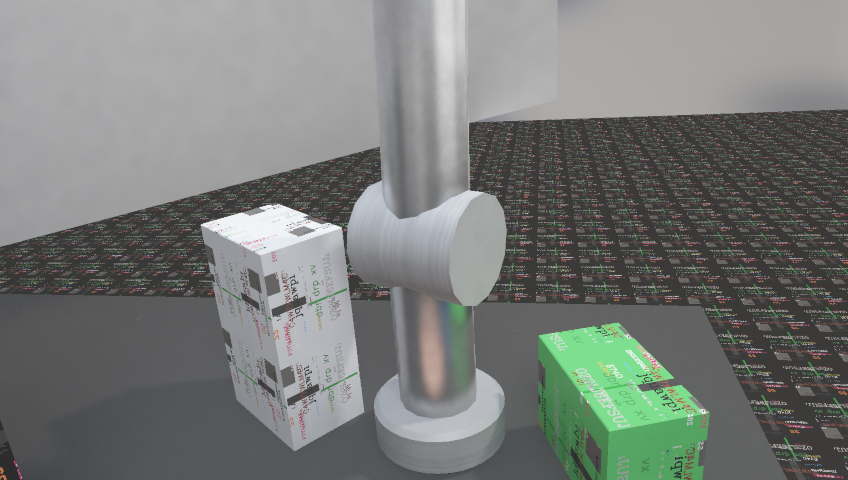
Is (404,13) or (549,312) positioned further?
(549,312)

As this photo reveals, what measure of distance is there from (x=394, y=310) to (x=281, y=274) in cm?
8.2

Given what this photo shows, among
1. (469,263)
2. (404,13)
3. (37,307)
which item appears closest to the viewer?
(404,13)

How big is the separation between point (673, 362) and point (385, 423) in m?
0.269

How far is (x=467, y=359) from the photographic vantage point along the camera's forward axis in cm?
44.7

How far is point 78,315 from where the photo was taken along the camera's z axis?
2.394 ft

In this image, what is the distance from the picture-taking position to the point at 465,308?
433 millimetres

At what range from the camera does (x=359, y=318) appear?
676 mm

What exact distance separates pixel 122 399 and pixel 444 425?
0.306m

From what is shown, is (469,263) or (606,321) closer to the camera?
(469,263)

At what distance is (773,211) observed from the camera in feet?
8.747

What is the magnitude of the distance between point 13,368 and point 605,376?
566 mm

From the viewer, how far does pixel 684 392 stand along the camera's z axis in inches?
15.27

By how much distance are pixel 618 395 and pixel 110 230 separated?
309.8cm

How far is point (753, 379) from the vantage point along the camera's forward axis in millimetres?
1583

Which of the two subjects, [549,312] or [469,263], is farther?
[549,312]

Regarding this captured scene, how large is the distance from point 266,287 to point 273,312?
2.0 cm

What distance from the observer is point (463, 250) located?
394mm

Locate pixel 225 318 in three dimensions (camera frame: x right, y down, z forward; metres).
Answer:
(-0.159, 0.063, 0.511)

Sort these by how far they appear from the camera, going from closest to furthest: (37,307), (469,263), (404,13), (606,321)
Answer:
(404,13), (469,263), (606,321), (37,307)

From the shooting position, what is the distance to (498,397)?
0.470m

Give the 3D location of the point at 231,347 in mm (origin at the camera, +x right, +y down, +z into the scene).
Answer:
(-157, 88, 520)

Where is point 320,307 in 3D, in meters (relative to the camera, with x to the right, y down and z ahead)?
(-0.076, 0.049, 0.467)
